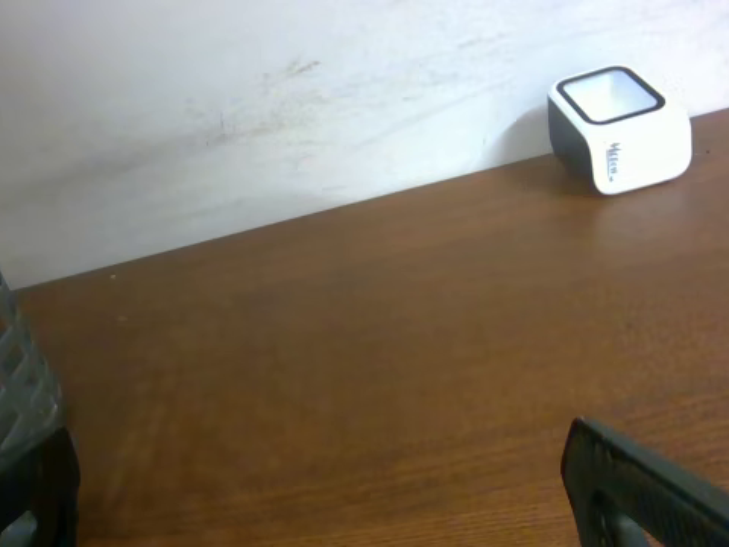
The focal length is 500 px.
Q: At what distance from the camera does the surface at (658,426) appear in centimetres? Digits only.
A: 27.6
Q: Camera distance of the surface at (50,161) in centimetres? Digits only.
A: 57.5
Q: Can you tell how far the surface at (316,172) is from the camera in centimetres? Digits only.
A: 60.4
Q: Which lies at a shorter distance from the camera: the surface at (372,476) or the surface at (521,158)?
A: surface at (372,476)
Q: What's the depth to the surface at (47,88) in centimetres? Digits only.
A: 53.3
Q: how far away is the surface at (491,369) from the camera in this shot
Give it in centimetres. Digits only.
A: 33.5
